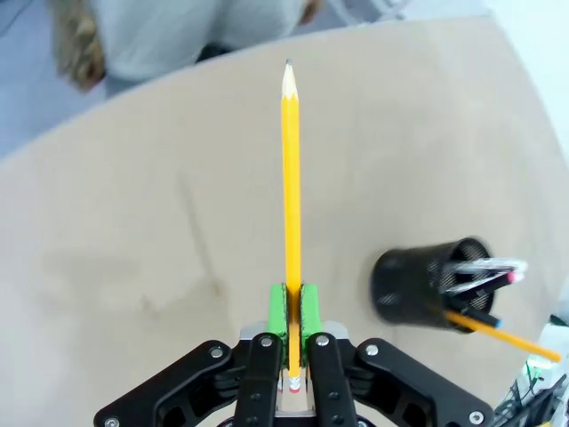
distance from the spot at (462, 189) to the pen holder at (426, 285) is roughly 214 mm
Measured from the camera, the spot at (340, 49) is 341 mm away.
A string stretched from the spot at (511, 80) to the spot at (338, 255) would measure 572 mm.
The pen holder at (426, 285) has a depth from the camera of 236 mm.
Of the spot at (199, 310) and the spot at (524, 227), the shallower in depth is the spot at (199, 310).
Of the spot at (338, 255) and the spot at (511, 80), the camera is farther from the spot at (511, 80).
